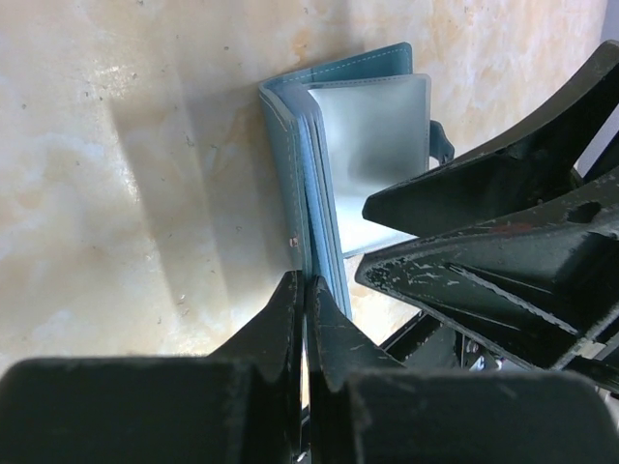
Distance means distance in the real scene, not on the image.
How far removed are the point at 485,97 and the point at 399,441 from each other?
0.36 m

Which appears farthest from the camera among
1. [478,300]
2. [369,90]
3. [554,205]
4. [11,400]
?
[369,90]

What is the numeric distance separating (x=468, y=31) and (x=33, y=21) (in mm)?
272

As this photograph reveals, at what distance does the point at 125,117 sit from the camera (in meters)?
0.14

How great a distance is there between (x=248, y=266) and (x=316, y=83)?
9.2cm

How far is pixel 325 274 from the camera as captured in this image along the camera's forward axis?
0.15 meters

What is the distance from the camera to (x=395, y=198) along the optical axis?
195 mm

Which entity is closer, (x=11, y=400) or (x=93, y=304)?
(x=11, y=400)

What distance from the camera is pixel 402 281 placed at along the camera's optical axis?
0.16 m

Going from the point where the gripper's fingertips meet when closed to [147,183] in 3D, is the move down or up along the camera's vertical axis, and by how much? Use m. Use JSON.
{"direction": "up", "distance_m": 0.038}

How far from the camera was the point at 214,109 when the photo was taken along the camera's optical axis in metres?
0.17

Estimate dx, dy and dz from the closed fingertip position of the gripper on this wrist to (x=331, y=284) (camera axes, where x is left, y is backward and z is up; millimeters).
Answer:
(-10, -1, 0)

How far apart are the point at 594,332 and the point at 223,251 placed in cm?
14.5

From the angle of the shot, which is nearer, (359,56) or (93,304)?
(93,304)

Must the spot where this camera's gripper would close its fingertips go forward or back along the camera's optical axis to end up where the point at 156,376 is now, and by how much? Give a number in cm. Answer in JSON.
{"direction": "back", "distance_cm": 11.7}

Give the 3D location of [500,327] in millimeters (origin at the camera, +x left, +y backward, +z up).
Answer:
(-73, -161, -37)

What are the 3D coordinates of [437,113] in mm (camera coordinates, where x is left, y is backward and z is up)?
(-89, -291, 82)

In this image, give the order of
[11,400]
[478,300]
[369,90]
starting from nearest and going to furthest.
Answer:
[11,400] < [478,300] < [369,90]

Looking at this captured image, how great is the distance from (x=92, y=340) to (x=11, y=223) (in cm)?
5.3

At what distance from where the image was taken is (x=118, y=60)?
0.455ft

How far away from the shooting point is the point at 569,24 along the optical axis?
1.422 ft

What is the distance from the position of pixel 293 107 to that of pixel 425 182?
76 mm

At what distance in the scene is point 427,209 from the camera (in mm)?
195

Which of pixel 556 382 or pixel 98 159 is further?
pixel 98 159

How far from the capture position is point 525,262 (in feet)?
0.47

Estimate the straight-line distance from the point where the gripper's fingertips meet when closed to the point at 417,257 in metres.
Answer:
0.04

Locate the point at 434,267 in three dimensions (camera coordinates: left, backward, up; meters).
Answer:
(-0.045, -0.152, -0.013)
